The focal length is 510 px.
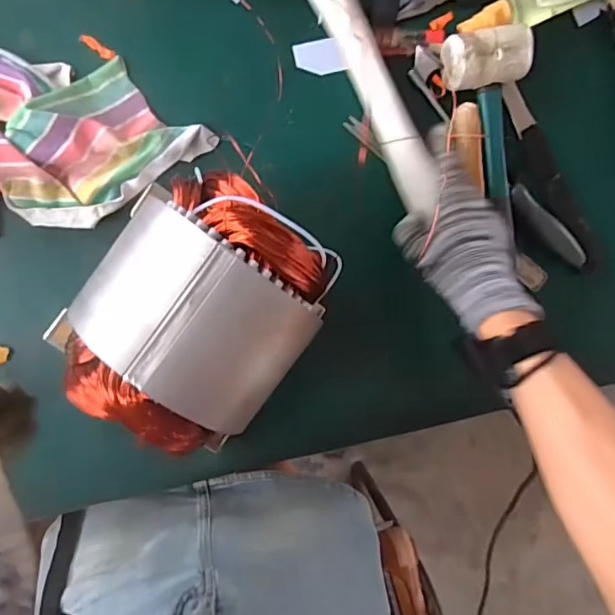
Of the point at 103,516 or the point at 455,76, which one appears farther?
the point at 103,516

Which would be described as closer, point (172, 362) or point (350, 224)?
point (172, 362)

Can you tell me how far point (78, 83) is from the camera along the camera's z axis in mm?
443

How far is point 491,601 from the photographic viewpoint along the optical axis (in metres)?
1.547

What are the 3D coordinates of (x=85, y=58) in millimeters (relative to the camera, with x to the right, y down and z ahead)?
(-208, -228, 462)

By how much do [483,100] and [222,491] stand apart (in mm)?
508

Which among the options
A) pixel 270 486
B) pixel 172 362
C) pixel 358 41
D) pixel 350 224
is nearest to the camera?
pixel 172 362

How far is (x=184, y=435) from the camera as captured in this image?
33.9 centimetres

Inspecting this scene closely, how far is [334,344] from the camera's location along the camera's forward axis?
1.860ft

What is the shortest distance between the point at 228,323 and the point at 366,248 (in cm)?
25.1

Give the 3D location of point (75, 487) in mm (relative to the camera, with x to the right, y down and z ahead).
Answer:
(-247, 191, 512)

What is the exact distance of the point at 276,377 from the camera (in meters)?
0.371

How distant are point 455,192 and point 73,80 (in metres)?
0.352

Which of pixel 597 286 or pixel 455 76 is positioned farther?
pixel 597 286

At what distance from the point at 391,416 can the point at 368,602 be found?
18.3 cm

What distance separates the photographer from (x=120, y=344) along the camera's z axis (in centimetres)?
30.8

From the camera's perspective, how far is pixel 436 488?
1403 mm

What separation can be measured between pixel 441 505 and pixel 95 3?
135.0cm

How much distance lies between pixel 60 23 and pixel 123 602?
52.6 centimetres

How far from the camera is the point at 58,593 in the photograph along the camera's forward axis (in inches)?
18.65

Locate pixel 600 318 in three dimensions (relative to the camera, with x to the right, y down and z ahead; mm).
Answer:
(297, 14, 570)

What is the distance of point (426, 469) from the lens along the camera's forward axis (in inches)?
55.29

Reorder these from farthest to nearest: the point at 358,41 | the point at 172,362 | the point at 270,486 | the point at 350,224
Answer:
1. the point at 270,486
2. the point at 350,224
3. the point at 358,41
4. the point at 172,362
